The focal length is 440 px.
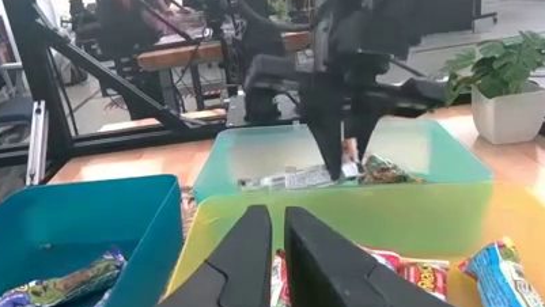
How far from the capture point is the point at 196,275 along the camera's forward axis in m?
0.069

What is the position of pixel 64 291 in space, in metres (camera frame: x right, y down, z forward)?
(-0.172, 0.114, 0.349)

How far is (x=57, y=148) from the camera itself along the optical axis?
2.464ft

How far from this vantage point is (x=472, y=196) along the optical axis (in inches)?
14.05

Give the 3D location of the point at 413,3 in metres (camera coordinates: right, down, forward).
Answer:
(0.113, -0.121, 0.366)

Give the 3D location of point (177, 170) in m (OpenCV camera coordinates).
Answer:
(-0.142, 0.025, 0.645)

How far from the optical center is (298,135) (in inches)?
21.84

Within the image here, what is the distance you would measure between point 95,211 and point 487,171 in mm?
371

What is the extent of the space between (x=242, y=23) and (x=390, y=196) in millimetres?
435

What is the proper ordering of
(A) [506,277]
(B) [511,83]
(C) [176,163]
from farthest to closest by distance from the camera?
(C) [176,163] → (B) [511,83] → (A) [506,277]

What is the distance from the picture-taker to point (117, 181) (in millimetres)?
435

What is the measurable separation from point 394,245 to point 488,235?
0.238 feet

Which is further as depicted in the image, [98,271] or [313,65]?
[313,65]

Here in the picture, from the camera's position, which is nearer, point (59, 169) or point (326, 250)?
point (326, 250)

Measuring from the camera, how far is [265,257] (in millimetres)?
77

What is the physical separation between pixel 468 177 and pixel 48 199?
0.415m

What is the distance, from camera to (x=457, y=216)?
36.2 cm

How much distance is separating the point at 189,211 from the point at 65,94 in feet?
1.309

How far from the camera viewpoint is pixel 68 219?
451mm

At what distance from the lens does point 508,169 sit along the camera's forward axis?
521mm

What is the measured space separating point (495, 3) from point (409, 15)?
179.96 inches

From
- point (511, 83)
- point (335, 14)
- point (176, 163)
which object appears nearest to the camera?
point (335, 14)

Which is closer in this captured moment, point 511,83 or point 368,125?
point 368,125
